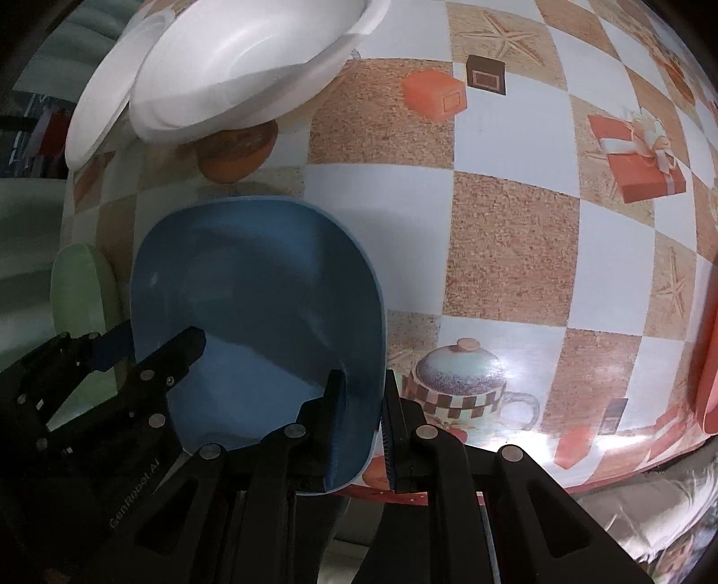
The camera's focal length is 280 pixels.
I'd like the distance from the camera to the surface at [454, 512]. -> 4.3 cm
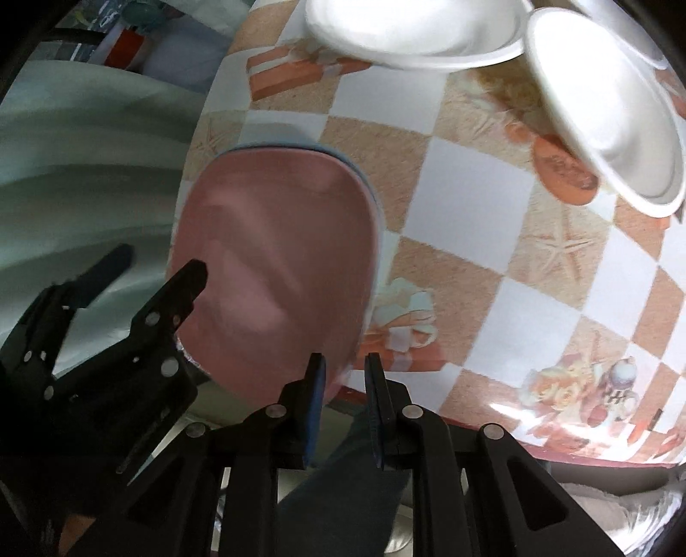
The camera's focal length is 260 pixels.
I'd like the distance from the camera to the surface at [564, 279]. -> 17.9 cm
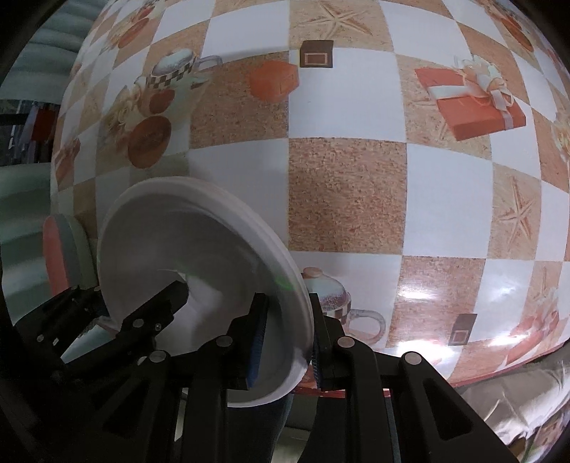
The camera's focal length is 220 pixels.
I'd like the distance from the camera to the surface at [321, 95]. -> 13.9 cm
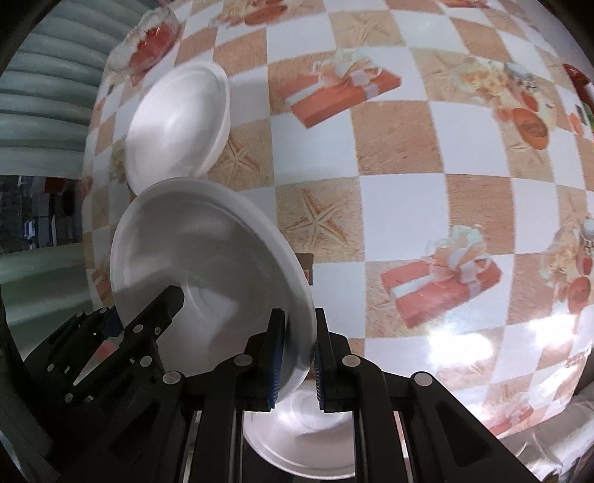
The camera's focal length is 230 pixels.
I'd like the distance from the camera to the surface at [443, 202]. -> 14.9 cm
